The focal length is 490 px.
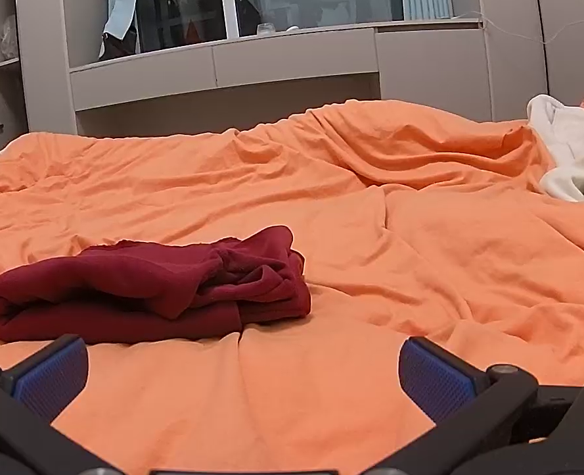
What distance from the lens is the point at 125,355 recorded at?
30.3cm

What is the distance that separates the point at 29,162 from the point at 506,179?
130.3 cm

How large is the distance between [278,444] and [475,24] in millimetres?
2005

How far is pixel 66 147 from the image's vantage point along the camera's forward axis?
1.44 m

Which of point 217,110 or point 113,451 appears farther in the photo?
point 217,110

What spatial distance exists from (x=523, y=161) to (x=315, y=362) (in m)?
0.74

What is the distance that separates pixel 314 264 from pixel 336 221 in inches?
5.82

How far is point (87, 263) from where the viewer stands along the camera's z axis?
0.33 m

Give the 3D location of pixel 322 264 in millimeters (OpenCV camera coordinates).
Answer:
(36, 31, 567)

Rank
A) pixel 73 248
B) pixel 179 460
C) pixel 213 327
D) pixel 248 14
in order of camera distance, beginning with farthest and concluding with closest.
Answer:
pixel 248 14, pixel 73 248, pixel 213 327, pixel 179 460

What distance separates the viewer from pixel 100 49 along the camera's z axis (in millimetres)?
2215

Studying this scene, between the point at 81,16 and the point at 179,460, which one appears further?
the point at 81,16

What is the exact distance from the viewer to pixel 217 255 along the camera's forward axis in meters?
0.36

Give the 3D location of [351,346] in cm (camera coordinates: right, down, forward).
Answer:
(3.8, 6.8, 30.1)

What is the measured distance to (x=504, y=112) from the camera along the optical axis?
6.112 feet

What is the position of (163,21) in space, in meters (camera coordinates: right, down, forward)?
(-0.738, -1.272, 2.599)

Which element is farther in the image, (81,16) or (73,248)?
(81,16)

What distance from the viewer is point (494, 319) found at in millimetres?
385

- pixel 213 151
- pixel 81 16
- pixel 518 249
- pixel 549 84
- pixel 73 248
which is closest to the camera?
pixel 518 249

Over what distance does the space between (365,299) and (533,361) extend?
8.04 inches

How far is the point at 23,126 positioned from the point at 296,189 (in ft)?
6.94

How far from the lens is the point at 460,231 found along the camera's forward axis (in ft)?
1.76

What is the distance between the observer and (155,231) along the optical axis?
0.74 metres
